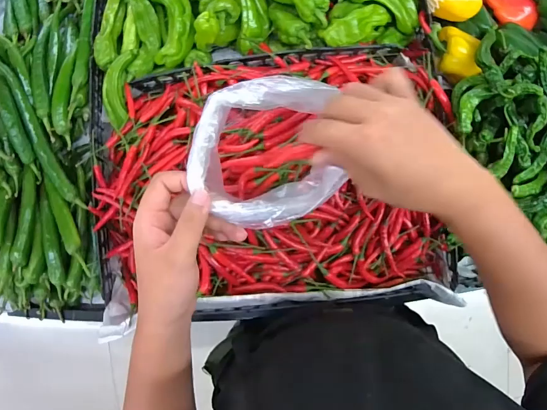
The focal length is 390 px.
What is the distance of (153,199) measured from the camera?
1.016 ft

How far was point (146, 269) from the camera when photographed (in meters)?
0.302

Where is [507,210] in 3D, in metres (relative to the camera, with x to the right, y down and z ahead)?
(0.183, 0.006, 0.263)

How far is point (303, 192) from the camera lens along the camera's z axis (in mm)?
367

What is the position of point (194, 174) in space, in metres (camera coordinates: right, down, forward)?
(-0.066, -0.025, 0.317)

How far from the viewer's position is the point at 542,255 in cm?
26.3

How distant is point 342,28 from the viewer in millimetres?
460

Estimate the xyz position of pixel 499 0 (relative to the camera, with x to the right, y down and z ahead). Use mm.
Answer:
(384, -352, 510)

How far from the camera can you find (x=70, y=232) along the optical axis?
1.590ft

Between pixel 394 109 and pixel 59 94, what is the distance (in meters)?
0.462

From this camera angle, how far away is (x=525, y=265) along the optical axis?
0.863ft

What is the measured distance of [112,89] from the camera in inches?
19.00

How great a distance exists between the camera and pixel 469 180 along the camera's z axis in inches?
10.19
